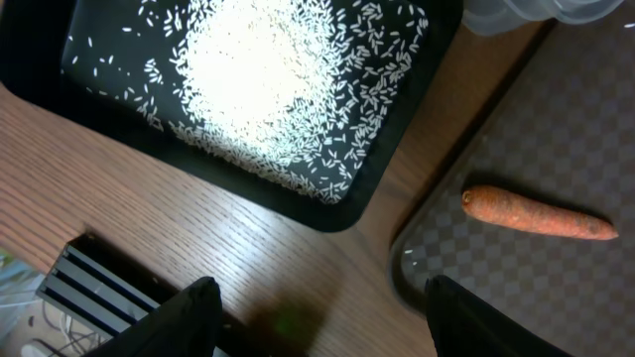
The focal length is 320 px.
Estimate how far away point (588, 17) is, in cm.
14.8
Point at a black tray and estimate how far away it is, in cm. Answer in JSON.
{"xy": [36, 19], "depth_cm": 22.2}
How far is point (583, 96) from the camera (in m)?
0.246
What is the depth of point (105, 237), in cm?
28.4
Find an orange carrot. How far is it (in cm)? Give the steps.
Location: (499, 207)
Edge pixels: (535, 232), (542, 203)
Apparent size = sqrt((542 - 535)**2 + (232 - 203)**2) = 30 px
Real size ~ 2.3 cm
Distance = focal length * real size / apparent size = 320 * 2.3 / 30 = 24.5 cm
